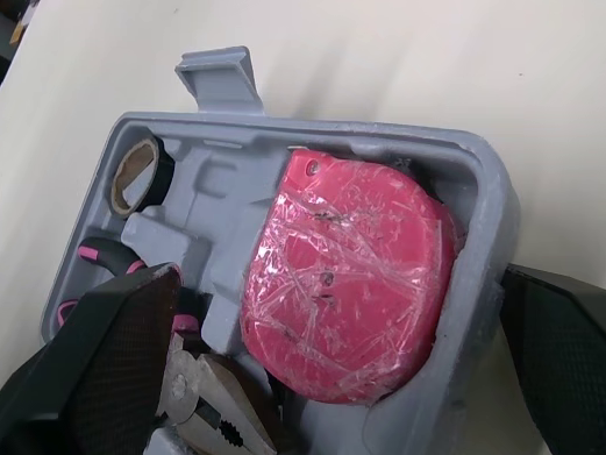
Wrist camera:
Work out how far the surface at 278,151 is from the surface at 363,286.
61 mm.
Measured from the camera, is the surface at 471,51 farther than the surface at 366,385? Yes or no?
Yes.
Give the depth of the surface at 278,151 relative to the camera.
145 mm.
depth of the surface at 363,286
102 mm.
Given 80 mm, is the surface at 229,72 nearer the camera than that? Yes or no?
No.
